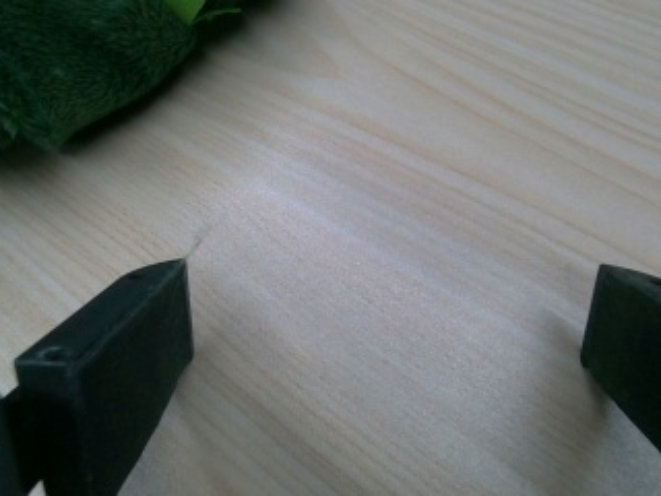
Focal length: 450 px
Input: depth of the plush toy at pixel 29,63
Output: Roughly 10.9 cm from the viewpoint.
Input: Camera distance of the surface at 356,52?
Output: Roughly 14.7 cm from the viewpoint.
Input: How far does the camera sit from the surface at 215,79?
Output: Maybe 14.2 cm.
